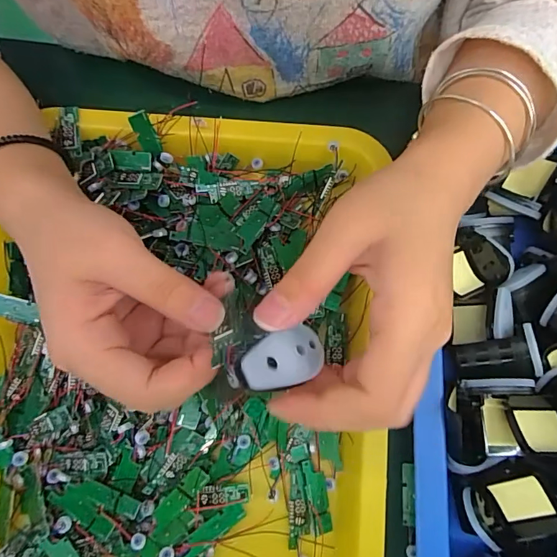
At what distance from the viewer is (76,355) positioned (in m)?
0.163

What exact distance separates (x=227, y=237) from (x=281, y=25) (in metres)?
0.124

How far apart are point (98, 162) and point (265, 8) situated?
0.474ft

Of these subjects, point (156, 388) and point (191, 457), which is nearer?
point (156, 388)

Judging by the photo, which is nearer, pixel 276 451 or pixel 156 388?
pixel 156 388

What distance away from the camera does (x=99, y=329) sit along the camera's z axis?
0.169m

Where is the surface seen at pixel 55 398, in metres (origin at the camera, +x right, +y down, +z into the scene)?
(-0.133, 0.071, 0.259)

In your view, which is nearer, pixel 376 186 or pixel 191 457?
pixel 376 186

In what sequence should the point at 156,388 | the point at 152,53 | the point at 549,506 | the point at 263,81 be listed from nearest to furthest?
the point at 156,388 < the point at 549,506 < the point at 152,53 < the point at 263,81

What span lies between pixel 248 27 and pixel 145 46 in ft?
0.204

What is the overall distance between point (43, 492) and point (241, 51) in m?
0.286

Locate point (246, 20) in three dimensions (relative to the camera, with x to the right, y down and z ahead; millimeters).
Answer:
(-17, -142, 224)

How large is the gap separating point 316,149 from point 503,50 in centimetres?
12.0

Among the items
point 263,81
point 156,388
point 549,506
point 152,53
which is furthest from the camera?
point 263,81

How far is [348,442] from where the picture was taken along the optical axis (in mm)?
251

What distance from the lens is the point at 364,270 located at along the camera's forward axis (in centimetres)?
16.2

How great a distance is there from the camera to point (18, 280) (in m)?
0.282

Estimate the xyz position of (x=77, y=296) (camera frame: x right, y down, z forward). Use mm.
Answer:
(-79, 6, 170)

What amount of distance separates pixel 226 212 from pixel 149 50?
0.103 meters

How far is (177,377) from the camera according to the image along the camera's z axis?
0.164 metres

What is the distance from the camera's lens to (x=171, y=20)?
0.732 feet

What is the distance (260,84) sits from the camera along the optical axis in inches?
11.14

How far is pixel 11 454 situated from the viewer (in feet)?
0.870
